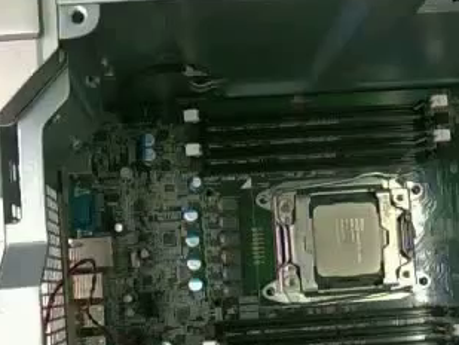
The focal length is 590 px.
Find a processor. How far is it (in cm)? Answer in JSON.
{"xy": [346, 234], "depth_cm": 35.3}
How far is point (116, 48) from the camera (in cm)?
27.4
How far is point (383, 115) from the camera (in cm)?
36.1
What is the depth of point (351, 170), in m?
0.360
